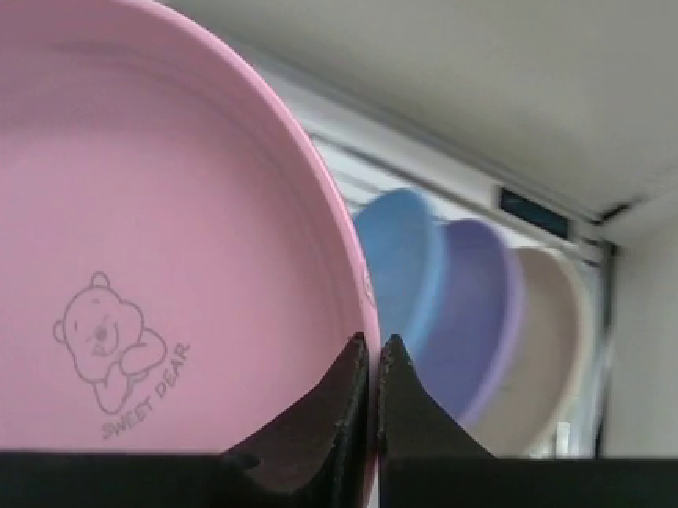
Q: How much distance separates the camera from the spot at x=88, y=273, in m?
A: It's about 0.197 m away.
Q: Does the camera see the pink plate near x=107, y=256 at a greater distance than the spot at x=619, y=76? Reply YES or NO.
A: NO
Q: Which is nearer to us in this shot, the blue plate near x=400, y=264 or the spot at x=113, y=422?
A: Going with the spot at x=113, y=422.
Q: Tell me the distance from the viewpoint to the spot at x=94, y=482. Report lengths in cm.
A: Depth: 3.3 cm.
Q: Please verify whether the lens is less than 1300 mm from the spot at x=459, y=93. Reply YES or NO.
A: YES
